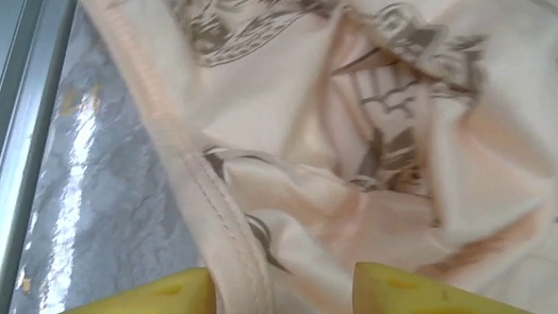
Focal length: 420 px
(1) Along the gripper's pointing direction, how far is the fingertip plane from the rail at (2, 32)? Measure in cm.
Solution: The rail at (2, 32): 11.7 centimeters.
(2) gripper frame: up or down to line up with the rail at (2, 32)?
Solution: The gripper should go up.
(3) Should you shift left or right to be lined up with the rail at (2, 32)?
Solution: For the rail at (2, 32), it's left.
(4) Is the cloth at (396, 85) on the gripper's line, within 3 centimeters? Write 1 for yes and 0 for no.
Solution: 0
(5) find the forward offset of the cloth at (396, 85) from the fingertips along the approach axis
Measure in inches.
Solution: I'd say 3.1 inches.
